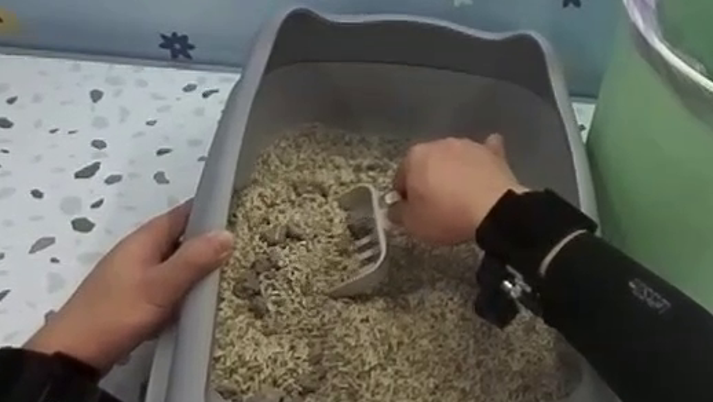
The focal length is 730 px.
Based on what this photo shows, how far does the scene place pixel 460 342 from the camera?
623 mm

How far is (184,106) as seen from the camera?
2.755 feet

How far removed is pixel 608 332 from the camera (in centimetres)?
44.2

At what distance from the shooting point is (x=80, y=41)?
91.5 centimetres

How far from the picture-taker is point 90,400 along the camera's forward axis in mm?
513

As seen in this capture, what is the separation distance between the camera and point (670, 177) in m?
0.544

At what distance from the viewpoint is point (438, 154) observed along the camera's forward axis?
0.558 m

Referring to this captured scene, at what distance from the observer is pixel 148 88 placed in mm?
855

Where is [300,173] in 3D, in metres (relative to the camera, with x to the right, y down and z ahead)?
(-0.051, -0.028, 0.743)

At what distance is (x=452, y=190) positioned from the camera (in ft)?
1.724
